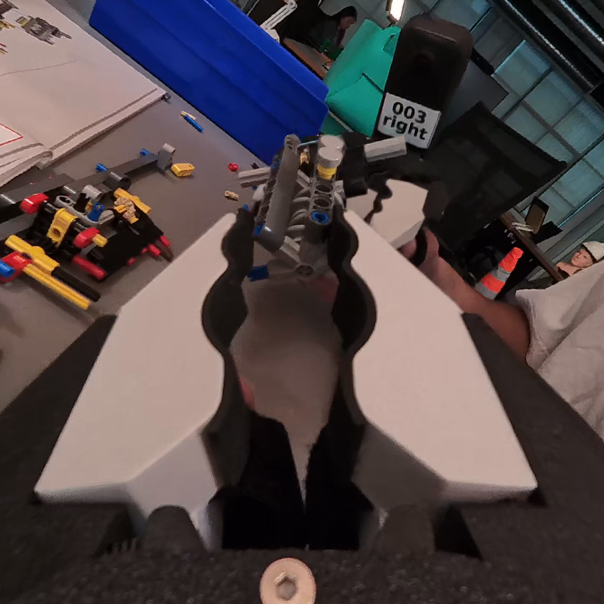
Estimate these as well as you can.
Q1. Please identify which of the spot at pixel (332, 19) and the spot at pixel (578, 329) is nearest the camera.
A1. spot at pixel (578, 329)

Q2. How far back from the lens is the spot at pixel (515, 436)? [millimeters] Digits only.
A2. 73

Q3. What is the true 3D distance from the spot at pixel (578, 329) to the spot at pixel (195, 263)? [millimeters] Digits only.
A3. 408

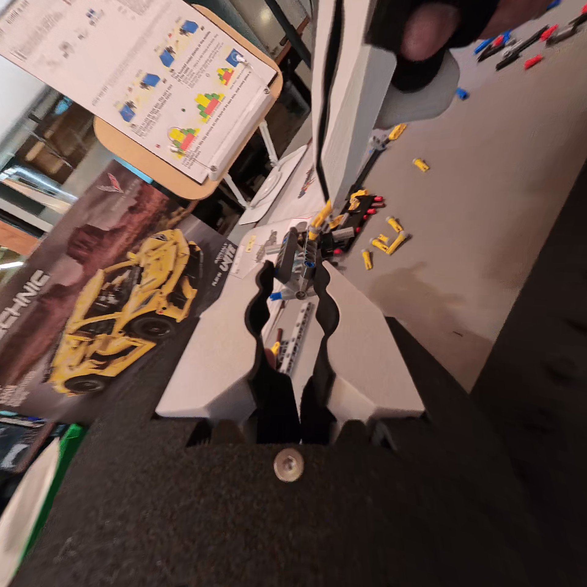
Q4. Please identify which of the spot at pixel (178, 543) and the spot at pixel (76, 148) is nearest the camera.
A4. spot at pixel (178, 543)

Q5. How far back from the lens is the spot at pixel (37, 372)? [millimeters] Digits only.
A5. 336

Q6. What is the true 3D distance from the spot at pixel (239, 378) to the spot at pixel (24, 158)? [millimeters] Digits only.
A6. 5371

